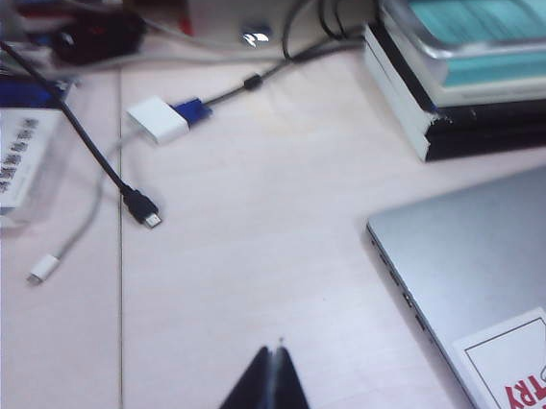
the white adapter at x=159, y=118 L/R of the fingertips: Left.
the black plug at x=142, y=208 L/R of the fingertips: Left.
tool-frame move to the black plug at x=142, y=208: 15 cm to the left, then 13 cm down, then 27 cm forward.
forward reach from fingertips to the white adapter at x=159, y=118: 39 cm.
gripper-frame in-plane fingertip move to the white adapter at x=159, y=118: 17 cm to the left, then 9 cm down.
